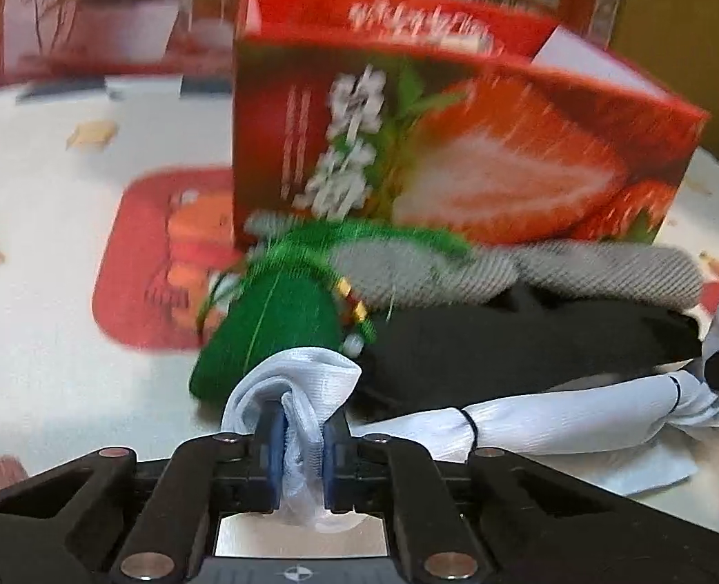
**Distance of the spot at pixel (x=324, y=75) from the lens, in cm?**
Estimated at 23.3 cm.

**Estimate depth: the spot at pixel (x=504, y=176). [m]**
The camera is 0.286 m from the spot at pixel (x=504, y=176).

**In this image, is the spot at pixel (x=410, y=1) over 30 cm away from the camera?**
yes

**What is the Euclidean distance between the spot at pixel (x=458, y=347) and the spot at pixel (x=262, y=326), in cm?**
About 9.3 cm apart.

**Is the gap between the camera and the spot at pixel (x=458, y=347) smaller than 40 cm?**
yes

